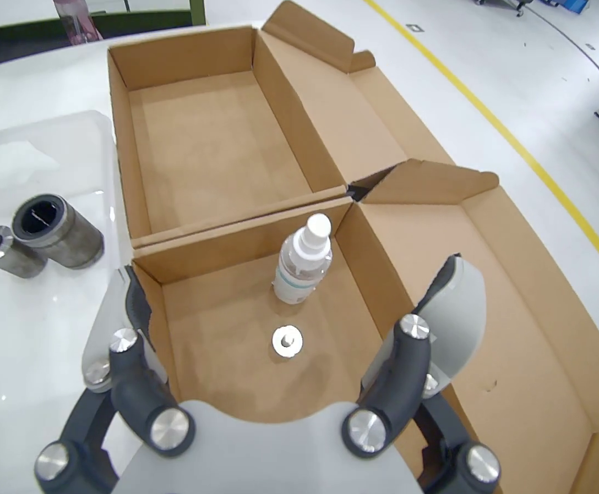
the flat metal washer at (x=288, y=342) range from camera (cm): 26
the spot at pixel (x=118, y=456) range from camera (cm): 21
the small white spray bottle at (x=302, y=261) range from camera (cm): 18
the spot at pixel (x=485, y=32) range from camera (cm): 222
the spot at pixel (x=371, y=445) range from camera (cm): 5
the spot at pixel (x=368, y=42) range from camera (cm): 173
